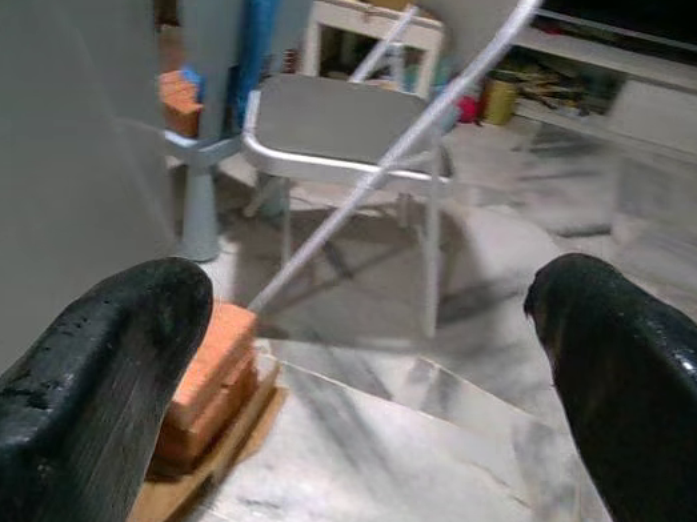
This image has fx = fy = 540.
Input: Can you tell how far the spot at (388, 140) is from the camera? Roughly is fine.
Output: 98 cm.
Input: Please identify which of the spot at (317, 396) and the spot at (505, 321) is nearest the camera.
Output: The spot at (317, 396) is closest.
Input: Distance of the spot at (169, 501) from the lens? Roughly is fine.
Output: Estimated at 81 cm.
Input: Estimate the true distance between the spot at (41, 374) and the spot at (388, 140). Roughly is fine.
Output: Approximately 95 cm.
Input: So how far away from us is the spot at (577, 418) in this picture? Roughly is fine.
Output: Roughly 9 cm from the viewpoint.
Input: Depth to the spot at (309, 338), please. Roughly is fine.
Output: 111 cm.
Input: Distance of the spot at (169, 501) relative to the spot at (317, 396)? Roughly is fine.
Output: I'd say 31 cm.
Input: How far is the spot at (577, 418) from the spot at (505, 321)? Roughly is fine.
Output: approx 118 cm
